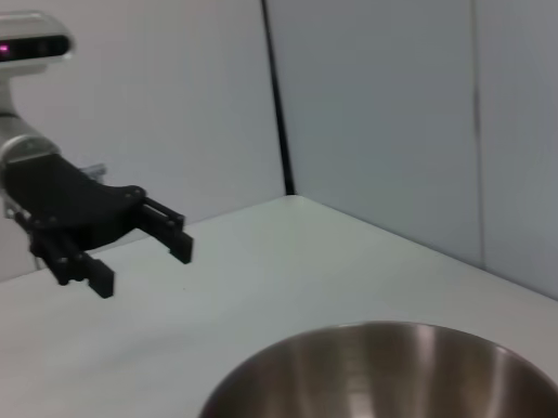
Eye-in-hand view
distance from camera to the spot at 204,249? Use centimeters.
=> about 90.4 cm
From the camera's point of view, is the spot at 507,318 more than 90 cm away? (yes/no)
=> no
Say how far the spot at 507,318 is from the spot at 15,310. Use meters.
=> about 0.560 m
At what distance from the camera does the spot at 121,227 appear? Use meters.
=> about 0.487 m
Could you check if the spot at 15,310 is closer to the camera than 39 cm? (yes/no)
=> no
